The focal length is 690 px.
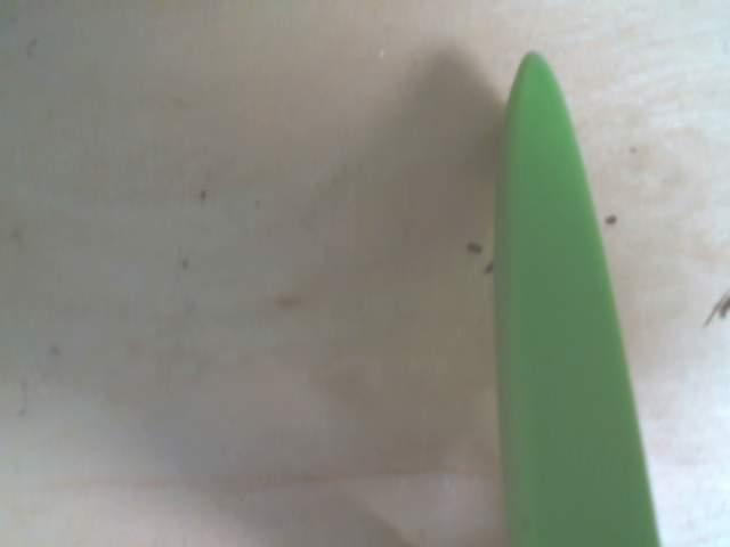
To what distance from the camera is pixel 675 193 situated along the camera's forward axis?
145 mm

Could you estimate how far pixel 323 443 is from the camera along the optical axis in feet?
0.491

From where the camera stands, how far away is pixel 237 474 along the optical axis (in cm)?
15.0

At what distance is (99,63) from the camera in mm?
145

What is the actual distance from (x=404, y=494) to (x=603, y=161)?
0.270ft

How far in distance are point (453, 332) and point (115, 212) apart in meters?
0.076

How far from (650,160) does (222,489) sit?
0.375 ft

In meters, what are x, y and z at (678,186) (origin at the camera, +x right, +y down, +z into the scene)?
(0.065, -0.017, 0.145)

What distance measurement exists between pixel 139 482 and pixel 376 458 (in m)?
0.051

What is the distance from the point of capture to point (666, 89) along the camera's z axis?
0.143 m

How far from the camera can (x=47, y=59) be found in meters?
0.145

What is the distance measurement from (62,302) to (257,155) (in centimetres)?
5.2

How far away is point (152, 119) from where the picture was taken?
145mm

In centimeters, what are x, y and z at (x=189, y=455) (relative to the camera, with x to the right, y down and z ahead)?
(-3.8, 4.1, 15.0)

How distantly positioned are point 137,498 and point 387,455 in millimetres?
55

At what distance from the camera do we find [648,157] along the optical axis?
5.68 inches

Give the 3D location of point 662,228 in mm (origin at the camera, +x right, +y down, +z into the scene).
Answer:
(62, -8, 145)

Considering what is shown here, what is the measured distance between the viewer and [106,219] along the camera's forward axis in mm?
147
